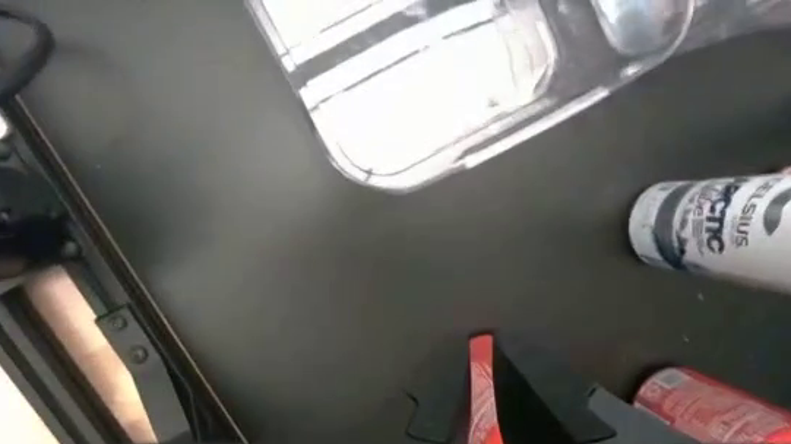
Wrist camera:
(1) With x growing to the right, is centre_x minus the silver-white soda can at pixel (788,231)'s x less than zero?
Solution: yes
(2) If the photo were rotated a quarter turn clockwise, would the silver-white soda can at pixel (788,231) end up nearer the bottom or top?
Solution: bottom
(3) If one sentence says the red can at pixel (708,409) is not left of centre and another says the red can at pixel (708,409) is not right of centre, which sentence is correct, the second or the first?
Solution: the first
